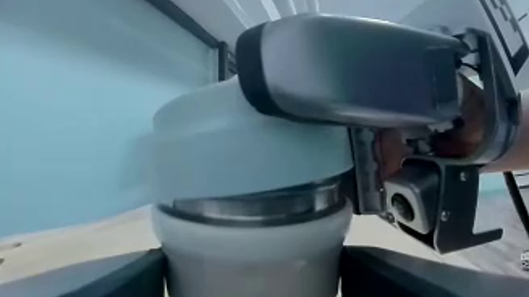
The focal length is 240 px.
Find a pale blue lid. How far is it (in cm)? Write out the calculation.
Position in the image: (215, 146)
Endpoints: (241, 93), (254, 190)
Size in pixels = sqrt((254 - 241)^2 + (190 - 93)^2) = 98 px
Physical size: about 2.3 cm
Distance = focal length * physical size / size in pixels = 240 * 2.3 / 98 = 5.6 cm
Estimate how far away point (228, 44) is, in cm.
204.6
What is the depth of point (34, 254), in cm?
31.0
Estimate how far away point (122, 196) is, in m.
1.060
